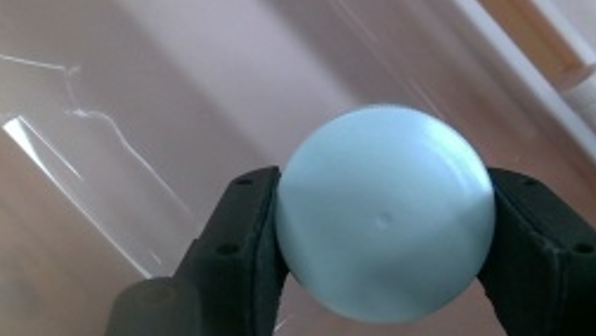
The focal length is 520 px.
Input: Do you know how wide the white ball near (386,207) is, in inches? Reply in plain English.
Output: The physical width of the white ball near (386,207) comes out to 1.5 in.
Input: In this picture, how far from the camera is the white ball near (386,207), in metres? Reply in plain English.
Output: The z-distance from the camera to the white ball near (386,207) is 0.088 m.
